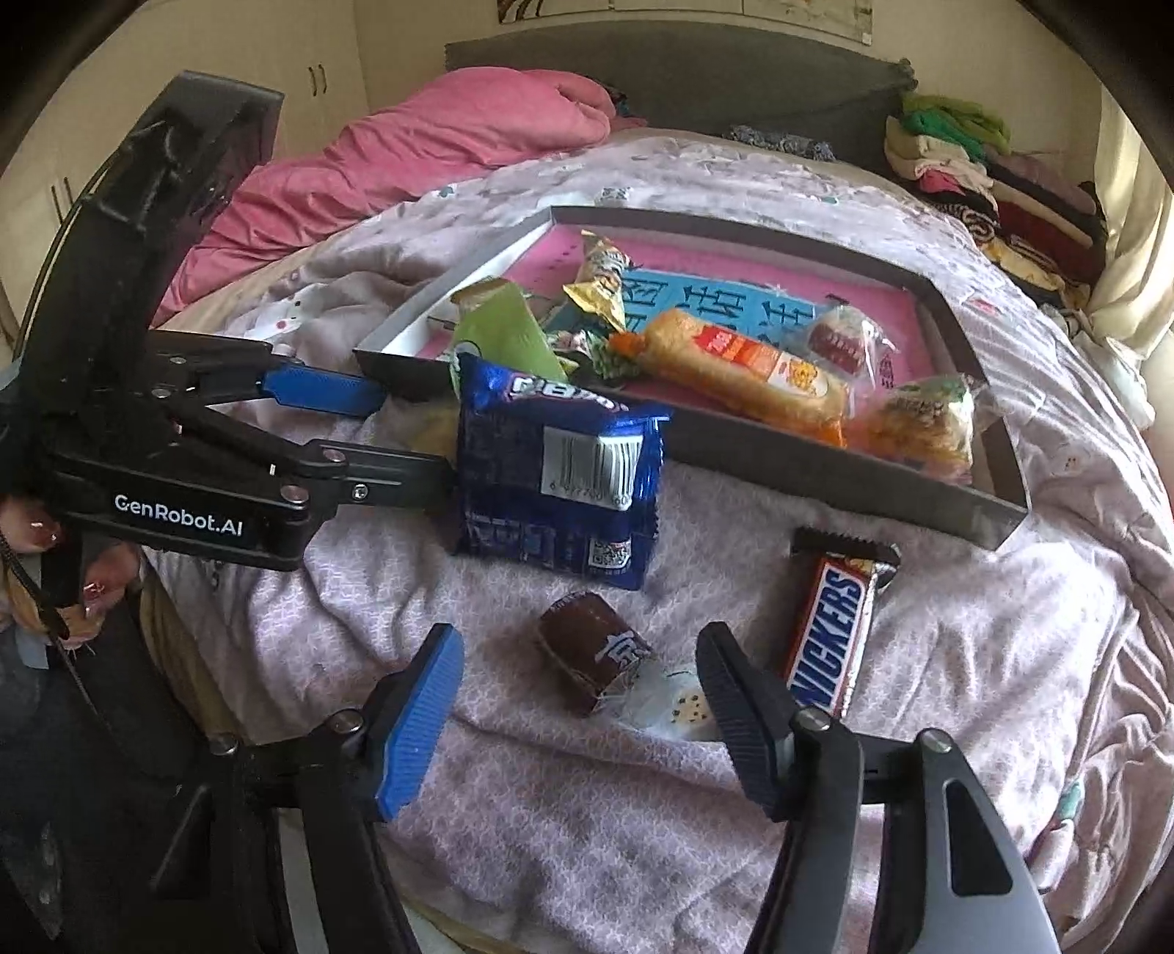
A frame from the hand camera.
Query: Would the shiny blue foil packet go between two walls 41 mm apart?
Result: No
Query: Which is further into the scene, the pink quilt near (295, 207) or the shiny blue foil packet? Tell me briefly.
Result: It would be the pink quilt.
